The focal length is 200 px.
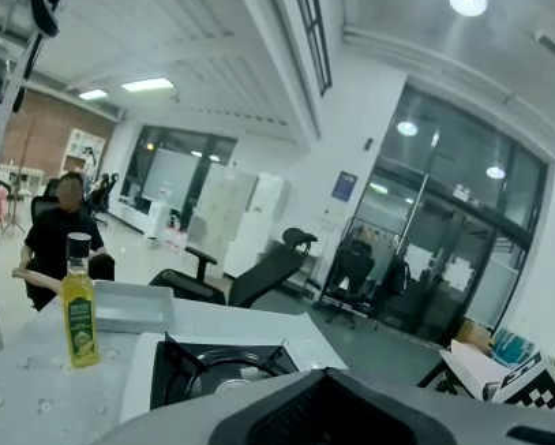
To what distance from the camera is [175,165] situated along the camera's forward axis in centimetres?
470.0

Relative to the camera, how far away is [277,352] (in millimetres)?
306

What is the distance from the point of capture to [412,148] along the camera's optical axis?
125.40 inches

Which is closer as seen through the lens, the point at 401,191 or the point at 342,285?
the point at 342,285

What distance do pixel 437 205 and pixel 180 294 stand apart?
3.79 metres

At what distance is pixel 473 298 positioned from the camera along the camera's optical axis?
8.104 feet

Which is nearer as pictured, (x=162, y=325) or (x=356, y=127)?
(x=162, y=325)

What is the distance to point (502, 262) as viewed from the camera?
2.39 metres

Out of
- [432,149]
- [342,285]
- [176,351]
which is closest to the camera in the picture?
[176,351]

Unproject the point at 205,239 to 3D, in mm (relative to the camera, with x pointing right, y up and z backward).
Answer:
(-1178, -251, -3376)

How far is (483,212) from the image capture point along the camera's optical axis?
2.61 meters

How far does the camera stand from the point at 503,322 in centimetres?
207.9

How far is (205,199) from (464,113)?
5083 millimetres

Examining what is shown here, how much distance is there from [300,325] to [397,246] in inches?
119.60

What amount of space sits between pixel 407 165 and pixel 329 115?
1593 millimetres

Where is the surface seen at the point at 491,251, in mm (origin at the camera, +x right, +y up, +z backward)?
(3772, -319, -2478)

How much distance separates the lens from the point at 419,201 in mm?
2998

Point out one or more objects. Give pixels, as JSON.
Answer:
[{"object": "yellow bottle", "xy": [79, 317]}]
